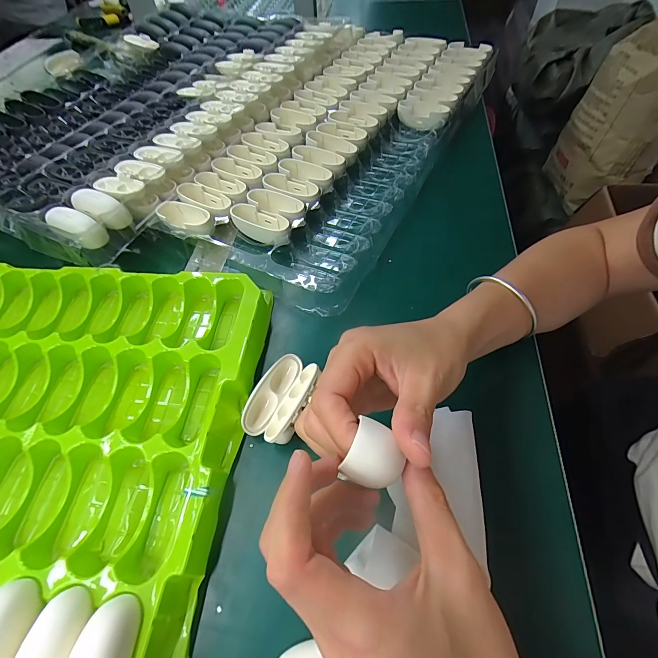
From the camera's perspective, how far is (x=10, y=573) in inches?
7.84

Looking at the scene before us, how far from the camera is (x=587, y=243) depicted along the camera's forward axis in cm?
28.6

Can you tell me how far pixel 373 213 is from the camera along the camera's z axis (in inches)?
15.05

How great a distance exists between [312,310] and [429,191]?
230 millimetres

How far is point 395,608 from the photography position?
11.6 cm

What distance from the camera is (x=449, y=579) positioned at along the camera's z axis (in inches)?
5.13

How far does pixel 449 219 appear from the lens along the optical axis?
41.3 centimetres

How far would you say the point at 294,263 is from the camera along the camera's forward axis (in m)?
0.352

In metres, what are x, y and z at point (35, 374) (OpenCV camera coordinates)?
(-0.255, 0.040, 0.300)

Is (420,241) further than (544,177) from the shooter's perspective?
No

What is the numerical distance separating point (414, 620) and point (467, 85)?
2.008 ft

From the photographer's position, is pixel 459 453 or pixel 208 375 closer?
pixel 459 453

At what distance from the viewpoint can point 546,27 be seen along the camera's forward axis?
1.286m

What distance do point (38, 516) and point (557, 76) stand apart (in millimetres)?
1730

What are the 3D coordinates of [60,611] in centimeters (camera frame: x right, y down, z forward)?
(-14.4, 15.2, 18.5)

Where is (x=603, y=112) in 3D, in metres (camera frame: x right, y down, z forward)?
(0.806, -0.636, 1.016)

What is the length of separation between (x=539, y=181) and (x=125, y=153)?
1453 mm

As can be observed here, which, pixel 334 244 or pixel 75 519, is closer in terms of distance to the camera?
pixel 75 519

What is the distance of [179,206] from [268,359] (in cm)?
20.1

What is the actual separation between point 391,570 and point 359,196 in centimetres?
36.2

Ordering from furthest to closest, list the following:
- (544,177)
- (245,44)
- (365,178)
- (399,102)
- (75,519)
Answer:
1. (544,177)
2. (245,44)
3. (399,102)
4. (365,178)
5. (75,519)

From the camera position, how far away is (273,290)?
13.14 inches

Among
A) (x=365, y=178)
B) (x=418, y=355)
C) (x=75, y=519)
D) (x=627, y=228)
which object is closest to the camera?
(x=418, y=355)
